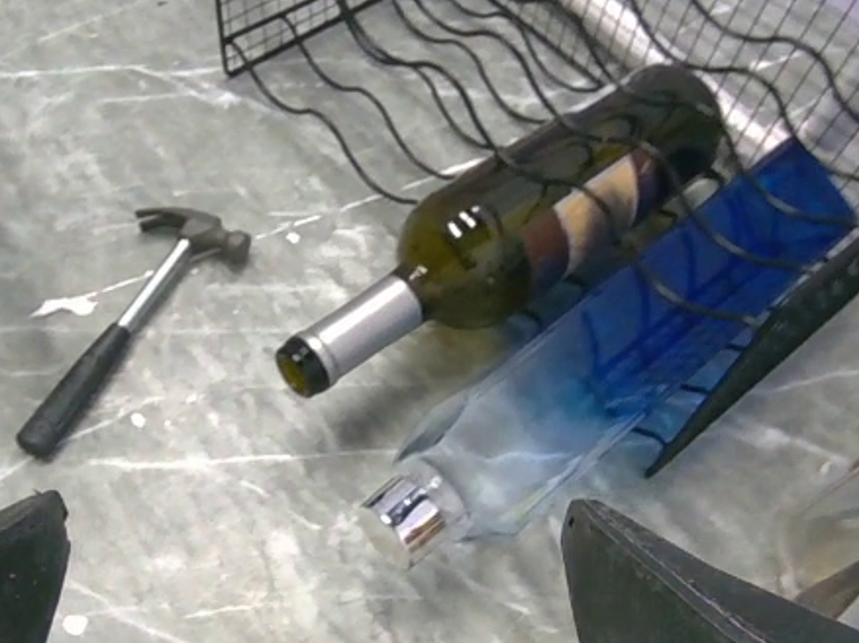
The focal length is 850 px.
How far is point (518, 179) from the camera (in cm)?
42.0
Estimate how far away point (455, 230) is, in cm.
41.1
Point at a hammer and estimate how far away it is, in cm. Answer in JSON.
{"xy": [202, 240], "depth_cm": 47.7}
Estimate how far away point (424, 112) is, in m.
0.547
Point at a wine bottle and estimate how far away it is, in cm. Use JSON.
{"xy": [538, 210], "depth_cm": 41.2}
